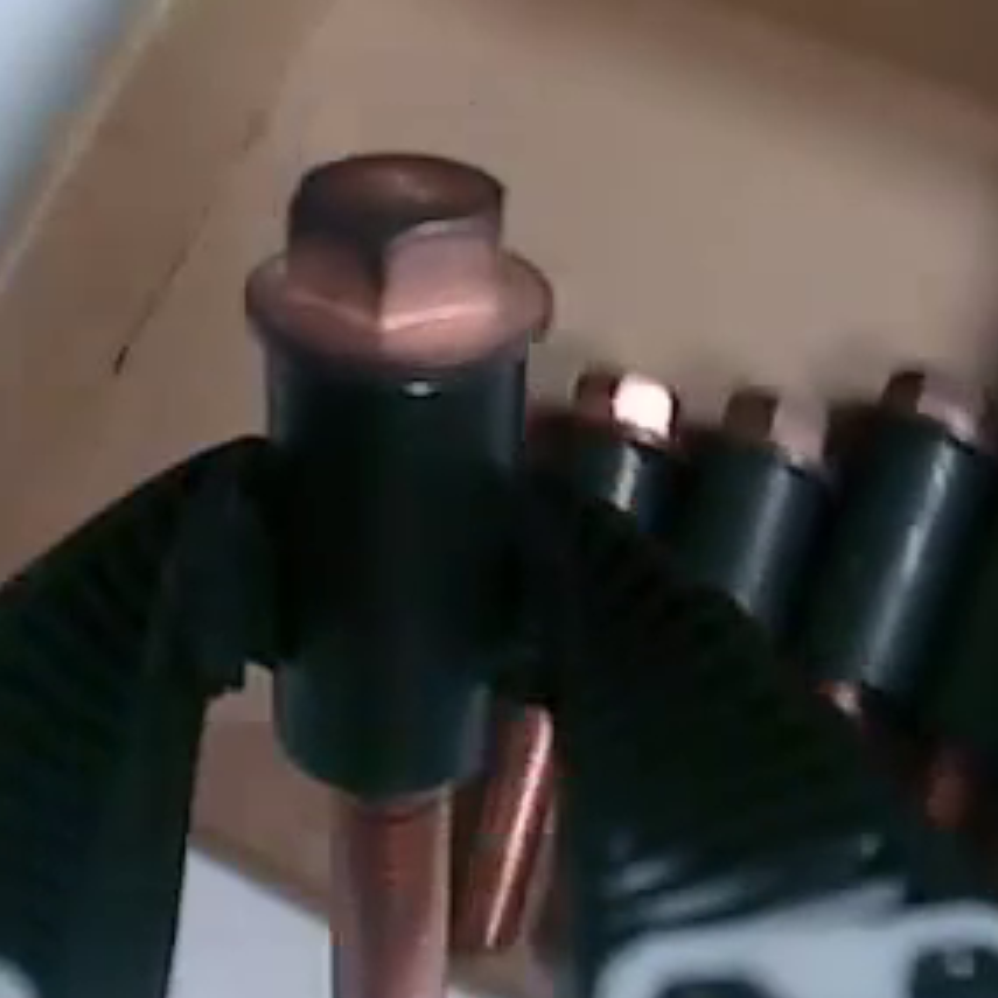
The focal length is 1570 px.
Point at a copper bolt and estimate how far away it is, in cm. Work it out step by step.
Location: (393, 842)
Endpoints: (329, 917), (445, 920)
Span in the image = √((445 − 329)² + (920 − 917)²) = 116 px
Real span ≈ 1.1 cm
Depth = focal length × real span ÷ span in the image = 1570 × 1.1 ÷ 116 = 14.9 cm
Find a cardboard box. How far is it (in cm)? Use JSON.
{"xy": [828, 99], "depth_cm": 26.9}
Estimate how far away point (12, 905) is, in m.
0.08
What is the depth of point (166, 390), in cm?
25.4
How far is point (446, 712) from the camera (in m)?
0.13
